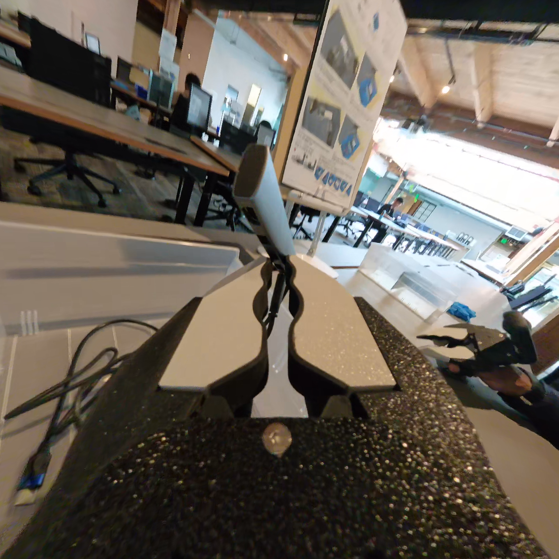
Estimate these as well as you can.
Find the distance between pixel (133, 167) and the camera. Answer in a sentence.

Along the camera's viewing axis, pixel (133, 167) is 307.2 cm out.

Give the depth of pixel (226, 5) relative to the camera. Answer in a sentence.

Pixel (226, 5) appears at a camera distance of 373.0 cm.

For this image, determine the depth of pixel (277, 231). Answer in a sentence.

The camera sees pixel (277, 231) at a depth of 11.1 cm.

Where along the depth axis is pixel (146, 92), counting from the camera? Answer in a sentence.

The distance between the lens and pixel (146, 92) is 322.8 cm.

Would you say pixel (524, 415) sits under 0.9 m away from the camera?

yes

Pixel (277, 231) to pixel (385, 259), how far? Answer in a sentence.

The vector from pixel (277, 231) to pixel (385, 259) has a length of 74.4 cm.

